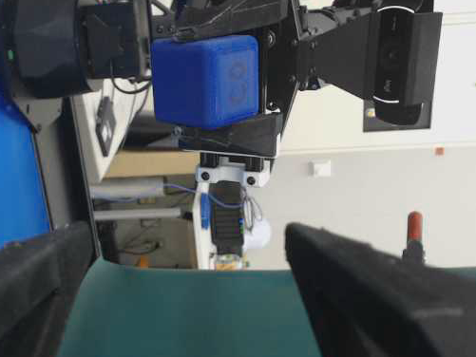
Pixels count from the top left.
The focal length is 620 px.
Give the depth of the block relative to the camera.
I'd estimate 283 mm.

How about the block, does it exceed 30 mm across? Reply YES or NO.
YES

